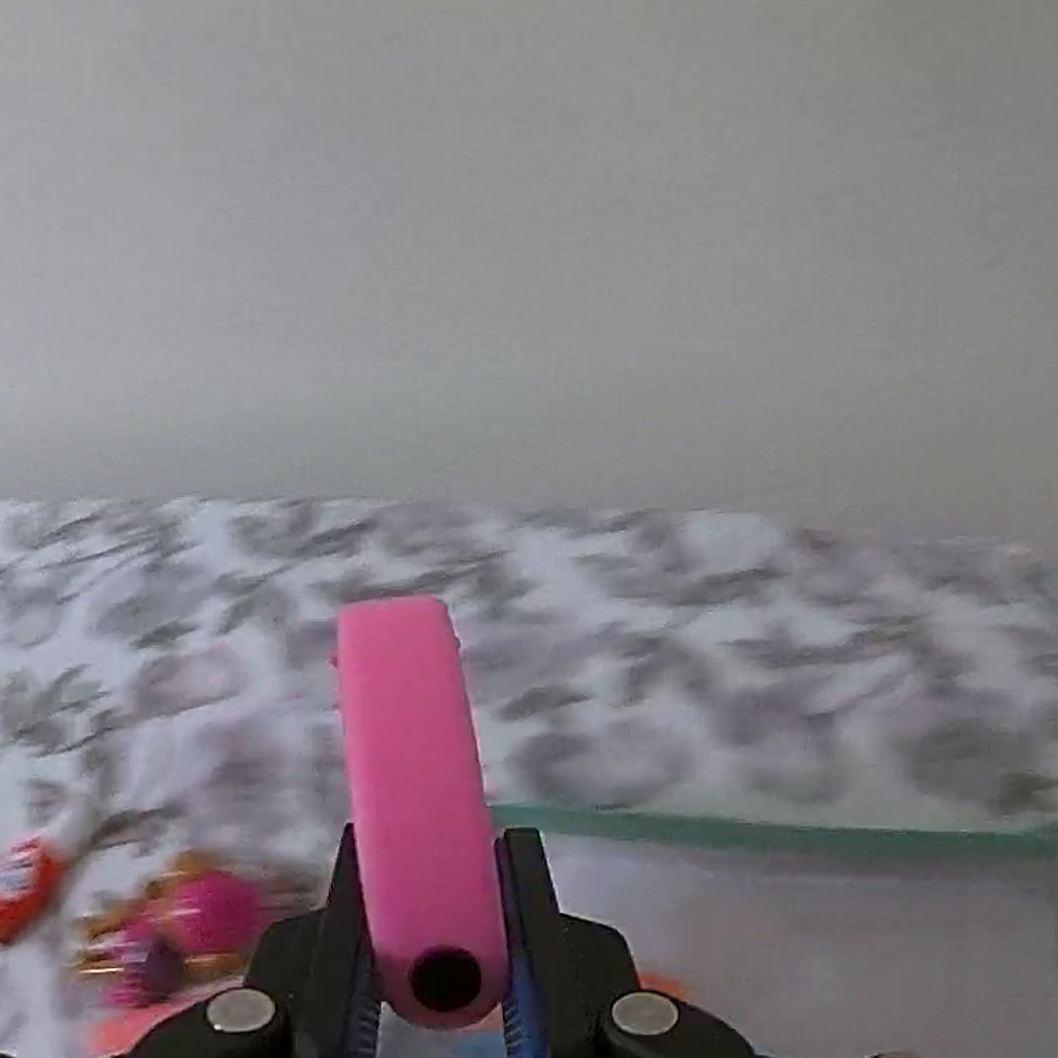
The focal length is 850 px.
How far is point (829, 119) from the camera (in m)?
0.30
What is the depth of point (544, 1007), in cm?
8.2
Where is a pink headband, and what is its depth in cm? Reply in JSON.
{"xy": [415, 758], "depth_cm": 9.8}
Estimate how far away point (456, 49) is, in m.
0.33
